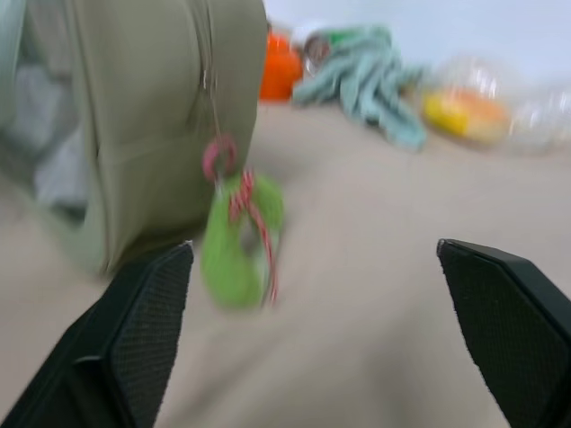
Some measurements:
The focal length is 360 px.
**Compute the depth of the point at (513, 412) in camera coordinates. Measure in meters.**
roughly 0.071 metres

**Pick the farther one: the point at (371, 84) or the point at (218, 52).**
the point at (371, 84)

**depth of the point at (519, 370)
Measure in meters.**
roughly 0.069 metres

